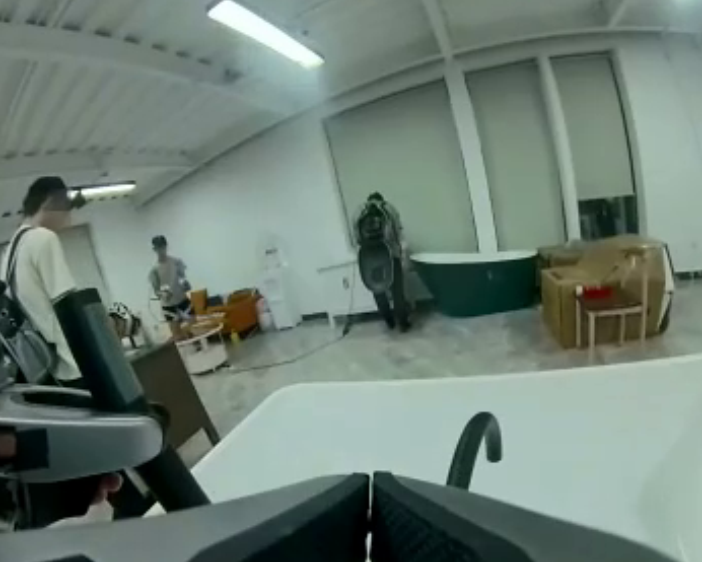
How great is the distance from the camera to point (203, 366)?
3169mm

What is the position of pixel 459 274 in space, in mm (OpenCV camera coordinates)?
(1003, -71, 2737)

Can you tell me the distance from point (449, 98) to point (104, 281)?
5.739m

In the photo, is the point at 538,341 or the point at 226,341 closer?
the point at 538,341

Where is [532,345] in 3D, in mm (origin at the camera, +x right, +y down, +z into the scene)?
(1322, 450, 1968)

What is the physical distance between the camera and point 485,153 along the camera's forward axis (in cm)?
304.4

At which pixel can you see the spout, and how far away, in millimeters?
(471,443), 273 millimeters

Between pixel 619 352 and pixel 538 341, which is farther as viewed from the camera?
pixel 538 341

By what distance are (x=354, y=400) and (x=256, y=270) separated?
387.1 cm

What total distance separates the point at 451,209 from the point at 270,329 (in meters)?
2.890

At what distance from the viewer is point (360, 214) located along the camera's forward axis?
285.8 cm

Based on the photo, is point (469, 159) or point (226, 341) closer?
point (469, 159)

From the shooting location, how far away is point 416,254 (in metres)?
3.605

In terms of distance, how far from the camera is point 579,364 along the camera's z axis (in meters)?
1.555

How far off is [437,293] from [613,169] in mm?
2358

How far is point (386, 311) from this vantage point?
3.097m

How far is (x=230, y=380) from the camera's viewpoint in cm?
281.9

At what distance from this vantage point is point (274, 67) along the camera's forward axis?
2.804 m
